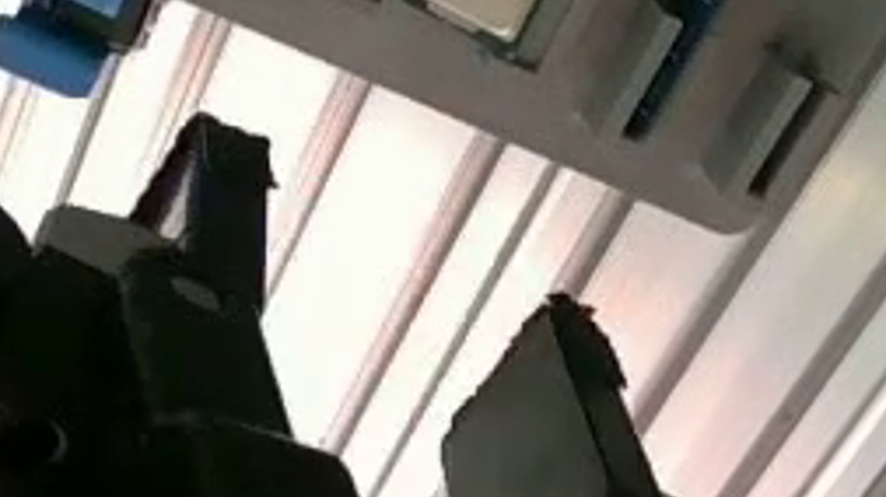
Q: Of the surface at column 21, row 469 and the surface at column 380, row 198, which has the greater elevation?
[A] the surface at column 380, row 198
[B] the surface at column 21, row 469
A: B
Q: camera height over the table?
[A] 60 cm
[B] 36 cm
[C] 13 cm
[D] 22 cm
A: B
